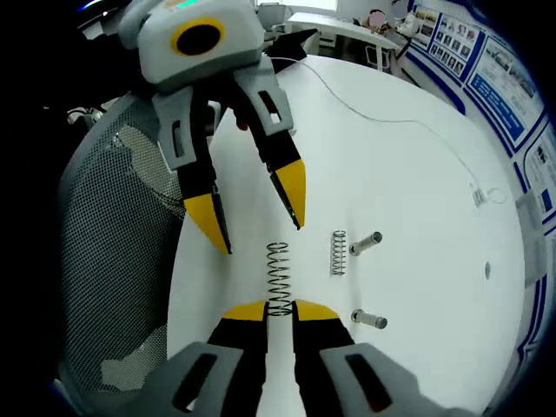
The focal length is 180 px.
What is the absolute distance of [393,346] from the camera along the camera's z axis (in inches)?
6.29

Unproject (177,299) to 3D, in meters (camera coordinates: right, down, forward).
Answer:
(-0.127, 0.104, 0.183)

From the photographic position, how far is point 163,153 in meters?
0.102

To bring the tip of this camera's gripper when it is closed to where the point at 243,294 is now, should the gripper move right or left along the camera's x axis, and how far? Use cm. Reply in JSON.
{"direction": "left", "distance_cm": 4.6}

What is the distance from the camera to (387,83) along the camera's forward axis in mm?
400

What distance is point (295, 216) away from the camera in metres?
0.130

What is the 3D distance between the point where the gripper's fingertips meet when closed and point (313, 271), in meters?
0.082

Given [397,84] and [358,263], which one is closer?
[358,263]

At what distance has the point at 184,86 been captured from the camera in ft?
0.299

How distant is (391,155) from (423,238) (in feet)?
0.507

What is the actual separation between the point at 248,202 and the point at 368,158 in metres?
0.202

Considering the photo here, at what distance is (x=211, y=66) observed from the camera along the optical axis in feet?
0.268

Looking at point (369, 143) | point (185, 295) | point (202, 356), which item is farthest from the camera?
point (369, 143)

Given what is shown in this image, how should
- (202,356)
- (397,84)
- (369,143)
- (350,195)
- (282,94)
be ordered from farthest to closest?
(397,84) > (369,143) > (350,195) > (282,94) > (202,356)

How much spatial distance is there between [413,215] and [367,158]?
0.118m

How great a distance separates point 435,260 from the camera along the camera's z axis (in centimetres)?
20.2

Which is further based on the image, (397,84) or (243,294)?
(397,84)

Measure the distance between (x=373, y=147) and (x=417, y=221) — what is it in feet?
0.480

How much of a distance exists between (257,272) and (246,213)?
0.243 ft

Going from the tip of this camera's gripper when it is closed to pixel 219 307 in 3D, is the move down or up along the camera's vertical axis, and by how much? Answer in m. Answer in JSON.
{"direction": "down", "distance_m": 0.044}

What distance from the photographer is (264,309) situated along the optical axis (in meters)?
0.089

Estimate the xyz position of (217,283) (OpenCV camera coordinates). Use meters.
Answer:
(-0.073, 0.079, 0.193)

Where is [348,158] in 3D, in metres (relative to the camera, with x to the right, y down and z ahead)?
(0.105, -0.088, 0.263)

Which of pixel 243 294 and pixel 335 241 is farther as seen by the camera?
pixel 335 241

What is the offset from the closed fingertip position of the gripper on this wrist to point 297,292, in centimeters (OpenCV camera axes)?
(1.4, 2.4, 6.6)

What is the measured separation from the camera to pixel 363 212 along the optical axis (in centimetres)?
22.9

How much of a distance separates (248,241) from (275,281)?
0.188ft
